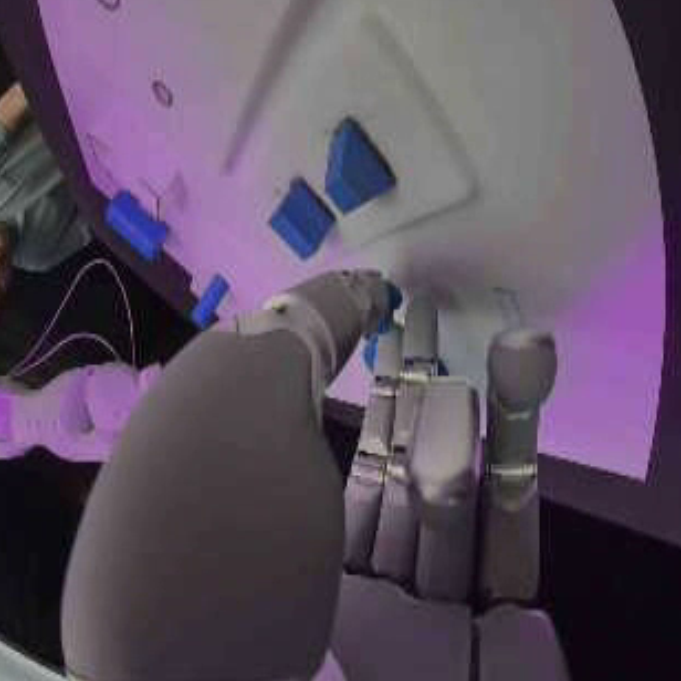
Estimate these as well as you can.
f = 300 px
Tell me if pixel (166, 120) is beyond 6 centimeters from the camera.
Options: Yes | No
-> Yes
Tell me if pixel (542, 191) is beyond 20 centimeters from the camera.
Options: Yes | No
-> No
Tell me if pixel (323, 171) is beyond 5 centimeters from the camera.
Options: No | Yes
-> Yes
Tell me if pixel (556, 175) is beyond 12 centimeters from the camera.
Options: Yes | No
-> No
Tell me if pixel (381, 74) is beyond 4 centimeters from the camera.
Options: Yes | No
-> Yes
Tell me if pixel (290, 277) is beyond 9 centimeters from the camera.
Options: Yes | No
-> Yes
